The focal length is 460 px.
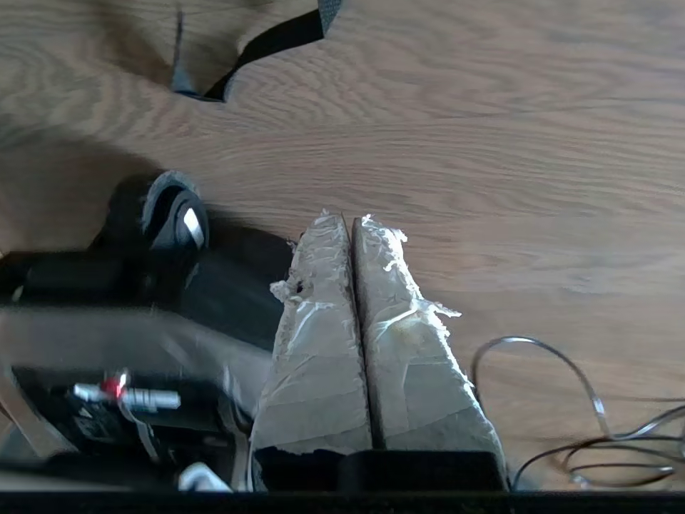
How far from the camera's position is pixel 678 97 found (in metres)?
0.45

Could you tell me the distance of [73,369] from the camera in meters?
0.44

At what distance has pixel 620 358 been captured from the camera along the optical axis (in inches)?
27.48

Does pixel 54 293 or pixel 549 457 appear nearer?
pixel 54 293

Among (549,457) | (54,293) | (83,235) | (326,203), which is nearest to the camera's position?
(54,293)

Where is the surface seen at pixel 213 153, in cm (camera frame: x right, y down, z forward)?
(-16.0, -12.8, 55.7)

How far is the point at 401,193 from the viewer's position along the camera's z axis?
1.836 feet

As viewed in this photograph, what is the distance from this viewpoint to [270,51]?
18.00 inches

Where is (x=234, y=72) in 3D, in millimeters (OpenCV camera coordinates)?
(-114, -192, 472)

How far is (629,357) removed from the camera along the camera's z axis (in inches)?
27.25

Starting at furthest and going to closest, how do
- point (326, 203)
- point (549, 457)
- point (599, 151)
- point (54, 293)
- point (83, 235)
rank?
point (549, 457)
point (83, 235)
point (326, 203)
point (599, 151)
point (54, 293)

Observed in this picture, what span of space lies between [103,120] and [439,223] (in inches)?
17.15

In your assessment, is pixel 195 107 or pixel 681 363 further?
pixel 681 363

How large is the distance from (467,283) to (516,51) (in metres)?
0.30

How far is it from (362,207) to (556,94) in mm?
239

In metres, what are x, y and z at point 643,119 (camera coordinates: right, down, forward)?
(0.289, -0.133, 0.464)

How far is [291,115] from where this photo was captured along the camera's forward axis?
0.51m

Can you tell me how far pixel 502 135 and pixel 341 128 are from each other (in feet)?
0.56

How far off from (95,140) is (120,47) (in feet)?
0.45

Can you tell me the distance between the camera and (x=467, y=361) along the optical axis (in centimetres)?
76.1

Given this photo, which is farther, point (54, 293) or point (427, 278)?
point (427, 278)

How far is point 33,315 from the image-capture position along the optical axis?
386 mm

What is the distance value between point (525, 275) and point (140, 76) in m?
0.53
